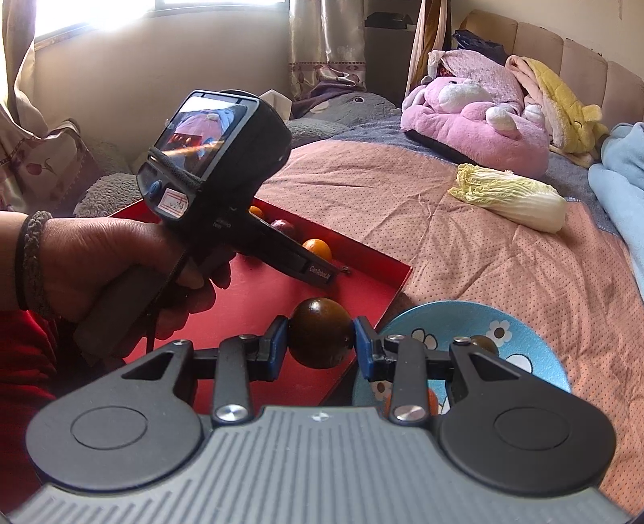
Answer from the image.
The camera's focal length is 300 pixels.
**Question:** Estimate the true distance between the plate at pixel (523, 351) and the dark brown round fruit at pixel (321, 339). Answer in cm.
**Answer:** 22.9 centimetres

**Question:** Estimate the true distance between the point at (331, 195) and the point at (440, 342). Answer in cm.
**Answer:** 27.1 centimetres

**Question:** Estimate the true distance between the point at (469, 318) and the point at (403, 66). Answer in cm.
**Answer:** 152.6 centimetres

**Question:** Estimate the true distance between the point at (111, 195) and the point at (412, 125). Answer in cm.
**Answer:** 79.4 centimetres

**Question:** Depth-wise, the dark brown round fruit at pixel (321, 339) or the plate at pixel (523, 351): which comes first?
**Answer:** The dark brown round fruit

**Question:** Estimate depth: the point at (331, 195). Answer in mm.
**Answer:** 444 millimetres

